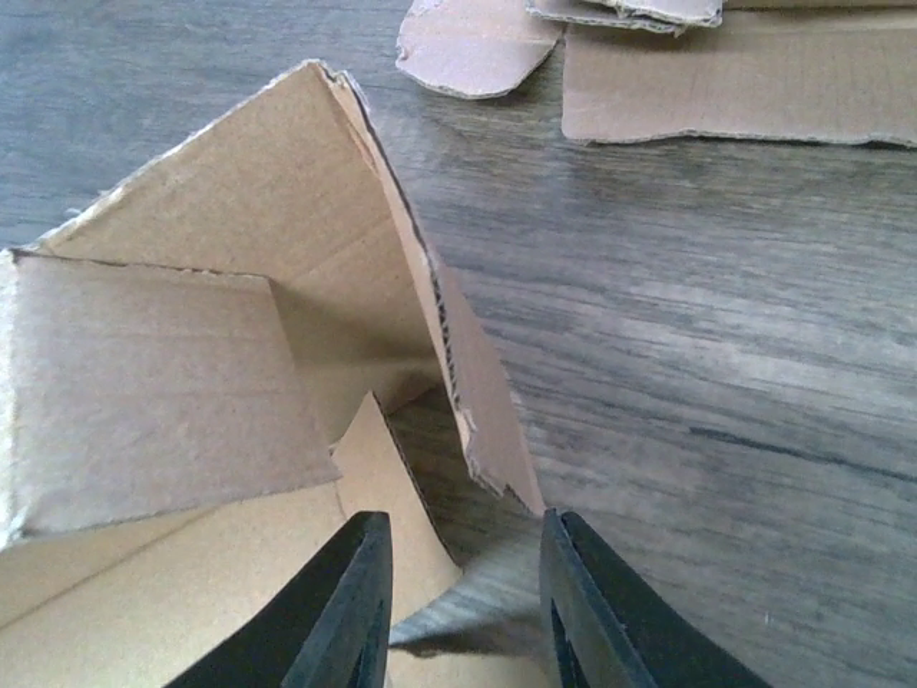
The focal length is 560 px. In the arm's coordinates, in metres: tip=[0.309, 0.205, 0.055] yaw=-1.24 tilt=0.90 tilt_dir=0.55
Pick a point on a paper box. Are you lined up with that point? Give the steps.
Paper box: pixel (227, 326)
Spot straight below the gripper: (511, 561)
Gap right in the picture ≈ -0.036 m
Gap up in the picture ≈ 0.034 m
Picture right, in the arm's axes = (cos(yaw), sin(yaw)) = (cos(-1.24), sin(-1.24)) = (0.325, -0.946)
Picture up, in the arm's axes = (-sin(yaw), cos(yaw)) = (0.946, 0.325)
Move = gap right × picture right + gap up × picture up = -0.036 × (0.325, -0.946) + 0.034 × (0.946, 0.325) = (0.020, 0.045) m
New position = tip + move = (0.309, 0.205) + (0.020, 0.045) = (0.329, 0.250) m
Length of the move = √(0.020² + 0.045²) = 0.049 m
Lined up (within 0.02 m)? 0.049 ≥ 0.02, so no
